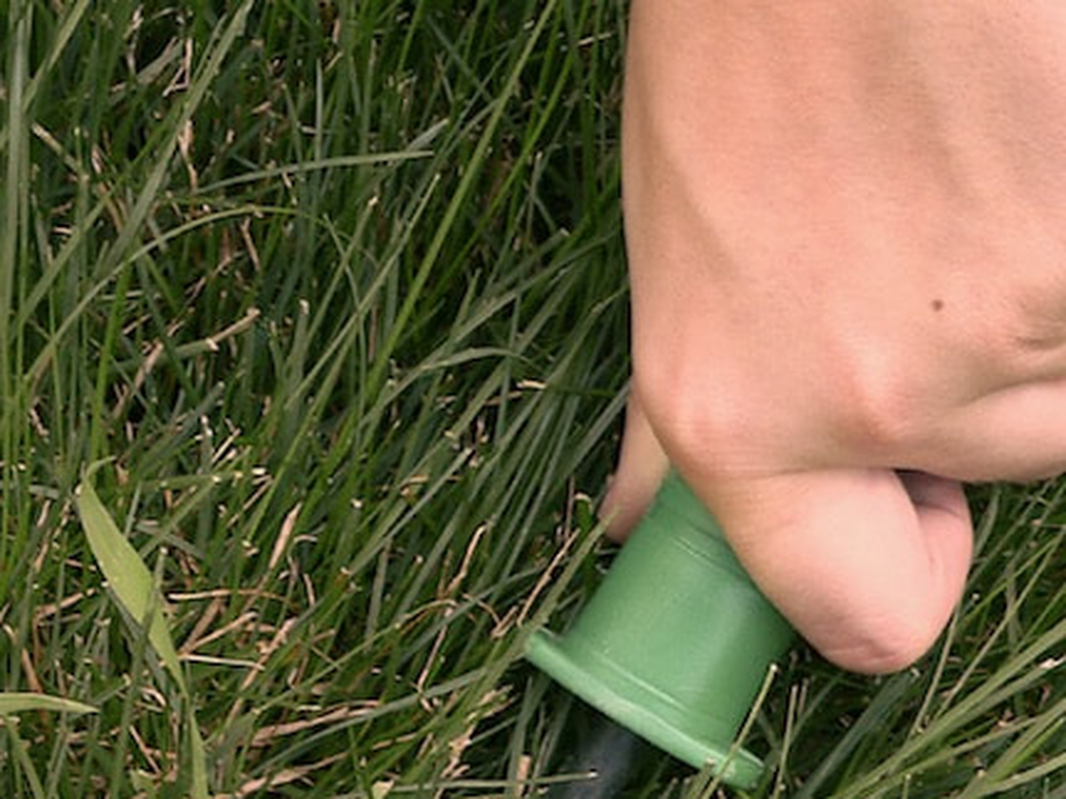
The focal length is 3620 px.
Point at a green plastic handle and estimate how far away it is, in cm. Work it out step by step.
Pixel: (676, 639)
Endpoints: (664, 483), (698, 768)
Size in pixels = √((698 − 664)² + (768 − 483)²) = 287 px
Real size ≈ 4.7 cm
Depth = focal length × real size ÷ size in pixels = 3620 × 4.7 ÷ 287 = 59.3 cm
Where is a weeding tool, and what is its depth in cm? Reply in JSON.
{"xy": [634, 698], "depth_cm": 59.2}
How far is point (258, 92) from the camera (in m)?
0.639
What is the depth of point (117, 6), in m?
0.624
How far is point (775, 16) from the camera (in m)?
0.558
